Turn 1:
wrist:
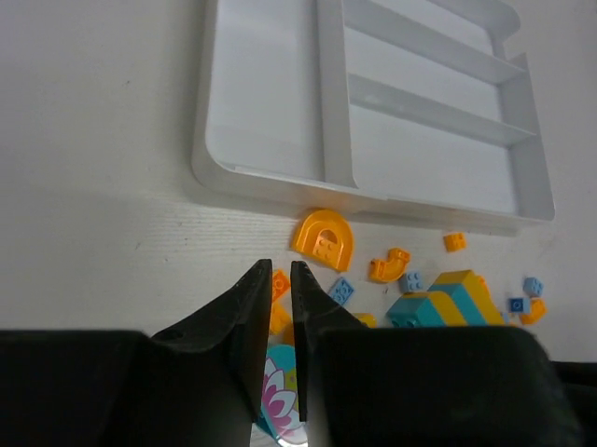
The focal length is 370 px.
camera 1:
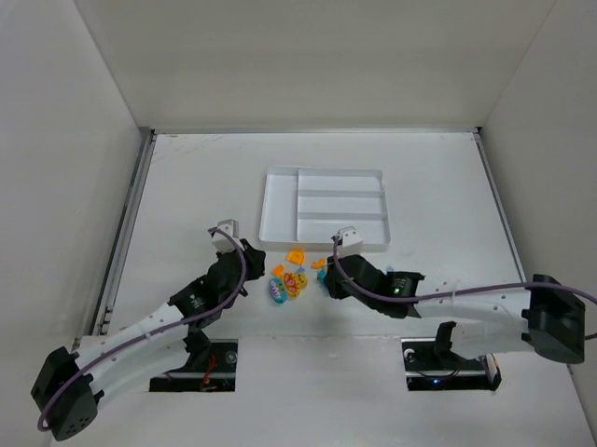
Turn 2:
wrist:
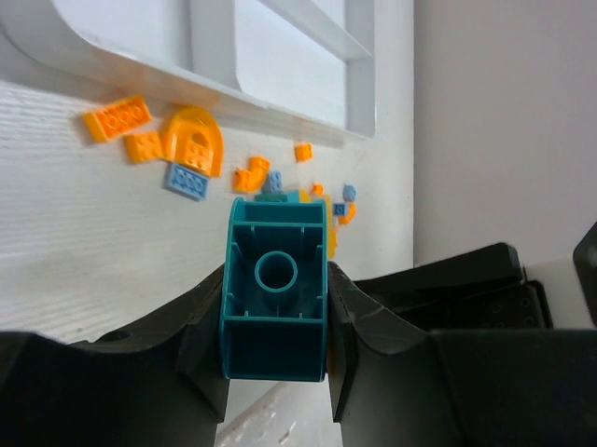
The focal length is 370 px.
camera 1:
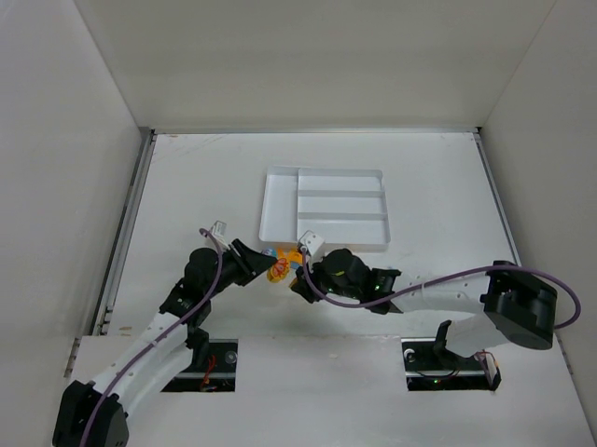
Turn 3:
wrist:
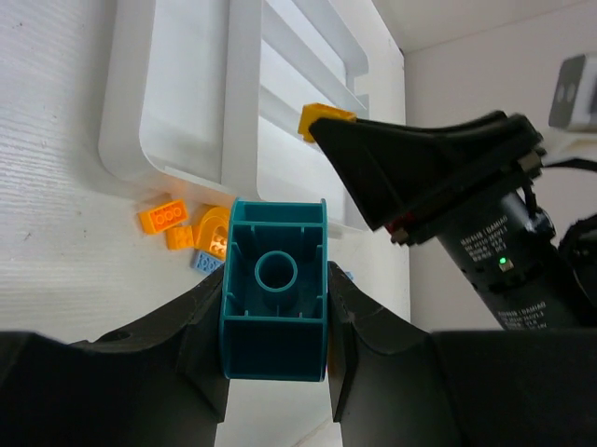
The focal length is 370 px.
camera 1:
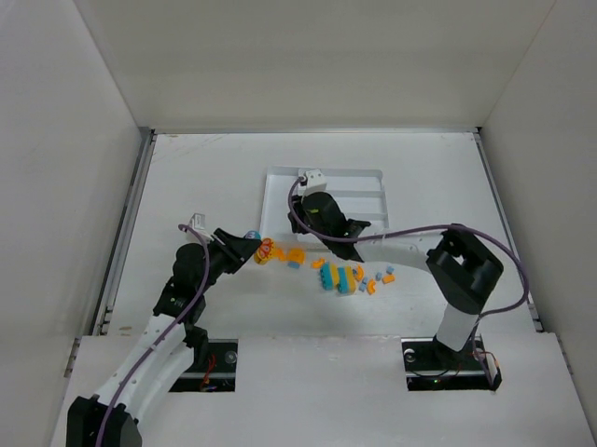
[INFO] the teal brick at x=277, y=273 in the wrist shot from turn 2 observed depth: 5.3 inches.
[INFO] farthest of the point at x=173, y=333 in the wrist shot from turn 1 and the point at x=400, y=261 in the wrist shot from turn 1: The point at x=400, y=261 in the wrist shot from turn 1.
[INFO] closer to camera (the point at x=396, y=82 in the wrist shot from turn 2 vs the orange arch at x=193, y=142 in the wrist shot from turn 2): The orange arch at x=193, y=142 in the wrist shot from turn 2.
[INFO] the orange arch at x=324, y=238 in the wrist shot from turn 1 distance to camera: 10.8 inches.
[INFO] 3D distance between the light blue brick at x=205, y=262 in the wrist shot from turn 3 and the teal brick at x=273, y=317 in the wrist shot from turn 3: 7.4 inches.
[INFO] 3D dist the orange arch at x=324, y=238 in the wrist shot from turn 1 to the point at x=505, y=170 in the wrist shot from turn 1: 10.5 inches.
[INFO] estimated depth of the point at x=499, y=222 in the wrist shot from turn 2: 28.7 inches.
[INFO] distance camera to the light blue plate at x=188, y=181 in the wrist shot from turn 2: 9.4 inches.
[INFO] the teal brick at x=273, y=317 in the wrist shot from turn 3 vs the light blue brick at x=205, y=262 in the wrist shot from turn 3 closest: The teal brick.
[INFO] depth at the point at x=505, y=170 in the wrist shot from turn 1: 16.2 inches.
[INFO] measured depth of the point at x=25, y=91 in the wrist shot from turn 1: 8.3 inches.
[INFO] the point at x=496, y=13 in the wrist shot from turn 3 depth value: 29.7 inches.
